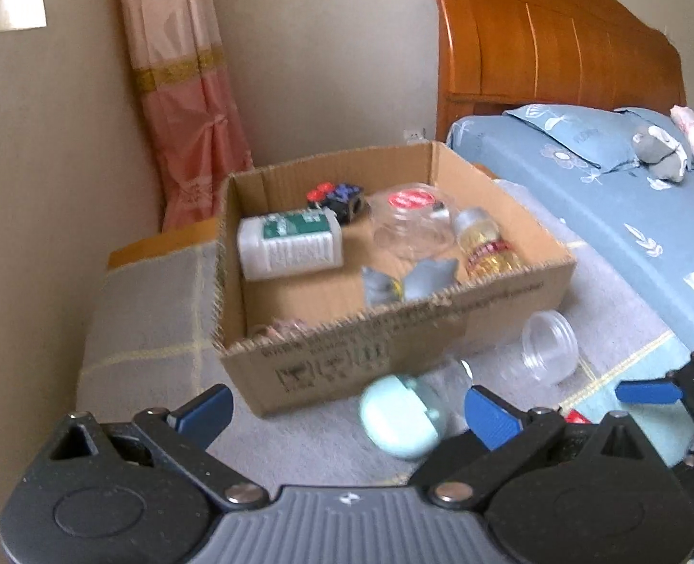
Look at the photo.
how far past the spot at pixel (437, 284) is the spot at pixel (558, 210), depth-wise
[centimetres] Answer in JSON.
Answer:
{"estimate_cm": 45.6}
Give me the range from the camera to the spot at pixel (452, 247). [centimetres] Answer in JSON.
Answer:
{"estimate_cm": 32.9}
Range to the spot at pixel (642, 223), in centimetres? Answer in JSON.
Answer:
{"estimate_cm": 58.5}
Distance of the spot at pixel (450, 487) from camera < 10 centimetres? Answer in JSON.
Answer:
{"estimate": true}
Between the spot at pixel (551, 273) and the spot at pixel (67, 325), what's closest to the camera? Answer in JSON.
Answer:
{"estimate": "spot at pixel (551, 273)"}
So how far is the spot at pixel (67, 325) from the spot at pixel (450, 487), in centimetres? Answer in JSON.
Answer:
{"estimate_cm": 45.0}
